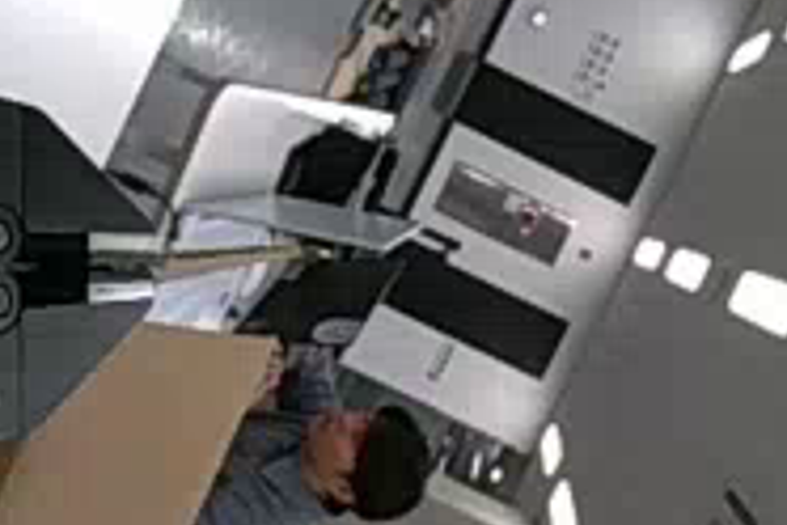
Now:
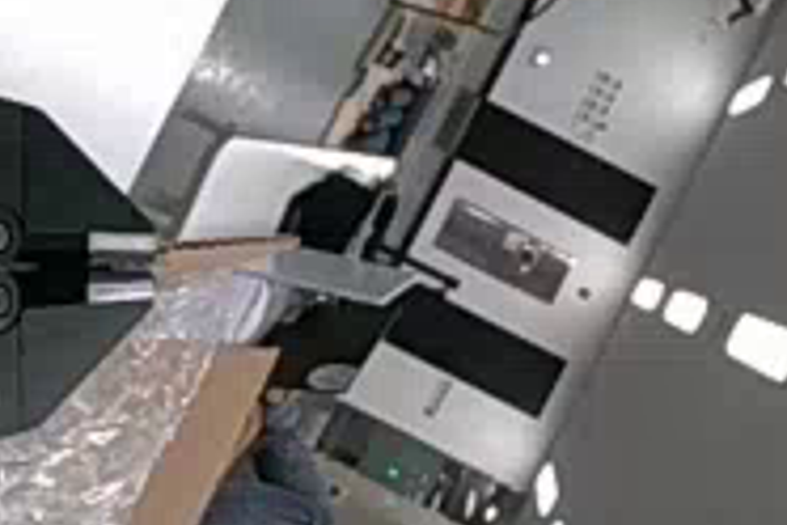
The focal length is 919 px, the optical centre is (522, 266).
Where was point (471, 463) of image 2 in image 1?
[475, 425]
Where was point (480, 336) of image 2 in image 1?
[481, 298]
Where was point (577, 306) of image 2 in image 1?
[579, 268]
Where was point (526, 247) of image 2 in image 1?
[527, 209]
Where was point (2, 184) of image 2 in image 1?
on the gripper
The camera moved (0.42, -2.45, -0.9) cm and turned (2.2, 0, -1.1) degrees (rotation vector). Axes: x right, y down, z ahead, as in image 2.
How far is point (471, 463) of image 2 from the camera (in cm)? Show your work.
Same point in image 1: (475, 425)
Lens distortion: small
Without the rotation = (475, 425) rotated by (-2.2, 0, 1.1) degrees = (471, 461)
Parallax in y = 461 − 463 = -2 px, too small to triangulate
Depth ≈ 902.6 cm
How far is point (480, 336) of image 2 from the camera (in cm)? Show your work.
Same point in image 1: (481, 298)
Lens distortion: small
Without the rotation = (481, 298) rotated by (-2.2, 0, 1.1) degrees = (480, 333)
Parallax in y = 333 − 336 = -3 px, too small to triangulate
Depth ≈ 886.4 cm
